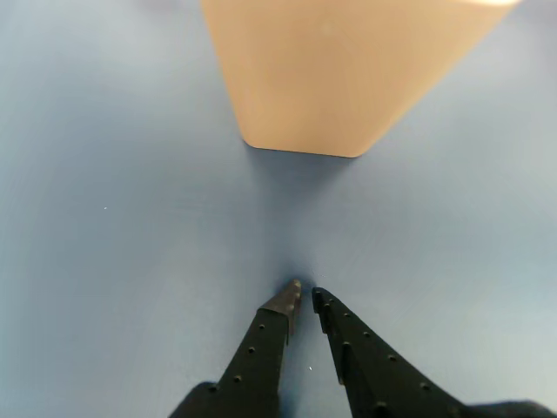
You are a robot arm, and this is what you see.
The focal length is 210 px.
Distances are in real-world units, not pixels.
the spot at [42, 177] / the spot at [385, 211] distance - 8.8 inches.
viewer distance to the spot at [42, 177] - 5.3 inches.
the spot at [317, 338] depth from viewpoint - 5.0 inches.
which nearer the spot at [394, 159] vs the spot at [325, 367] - The spot at [325, 367].
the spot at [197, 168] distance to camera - 5.5 inches.
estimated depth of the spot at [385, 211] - 5.6 inches.
